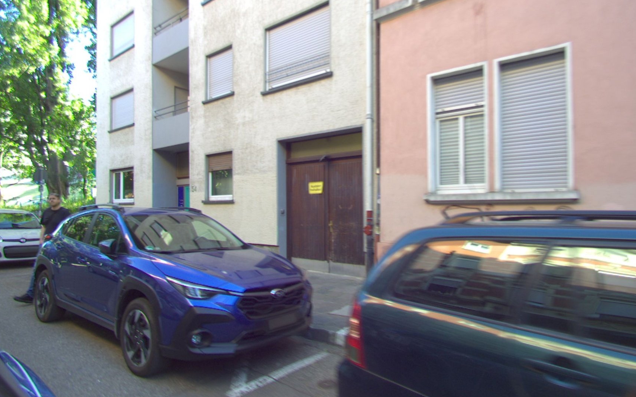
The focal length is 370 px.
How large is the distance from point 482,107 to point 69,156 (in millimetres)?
22731

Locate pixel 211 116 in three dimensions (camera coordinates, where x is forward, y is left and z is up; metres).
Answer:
(10.35, 2.96, 2.23)

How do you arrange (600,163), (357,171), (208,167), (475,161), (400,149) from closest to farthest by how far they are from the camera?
1. (600,163)
2. (475,161)
3. (400,149)
4. (357,171)
5. (208,167)

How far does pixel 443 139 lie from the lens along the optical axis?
617 cm

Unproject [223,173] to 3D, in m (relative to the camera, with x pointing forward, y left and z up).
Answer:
(10.56, 2.67, 0.69)

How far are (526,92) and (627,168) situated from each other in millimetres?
1622

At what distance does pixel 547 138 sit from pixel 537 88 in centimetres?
72

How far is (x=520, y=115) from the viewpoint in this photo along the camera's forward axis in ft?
17.6

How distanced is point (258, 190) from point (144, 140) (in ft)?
19.8

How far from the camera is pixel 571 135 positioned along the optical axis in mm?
4992

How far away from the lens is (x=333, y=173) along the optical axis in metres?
7.95

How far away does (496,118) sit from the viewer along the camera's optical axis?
5.41m

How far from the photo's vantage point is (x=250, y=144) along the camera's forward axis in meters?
9.22

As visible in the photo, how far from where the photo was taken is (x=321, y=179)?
26.9ft

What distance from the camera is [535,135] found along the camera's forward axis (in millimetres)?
5209

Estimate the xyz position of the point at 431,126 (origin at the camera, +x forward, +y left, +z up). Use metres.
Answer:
(6.06, -1.86, 1.15)

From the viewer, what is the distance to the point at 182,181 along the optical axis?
1282 centimetres

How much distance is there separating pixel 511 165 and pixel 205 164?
7883mm

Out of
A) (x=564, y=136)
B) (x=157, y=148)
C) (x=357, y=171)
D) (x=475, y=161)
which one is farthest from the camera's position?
(x=157, y=148)

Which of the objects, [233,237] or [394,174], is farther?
[394,174]

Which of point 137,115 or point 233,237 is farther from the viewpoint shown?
point 137,115

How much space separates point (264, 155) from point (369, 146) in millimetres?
3036
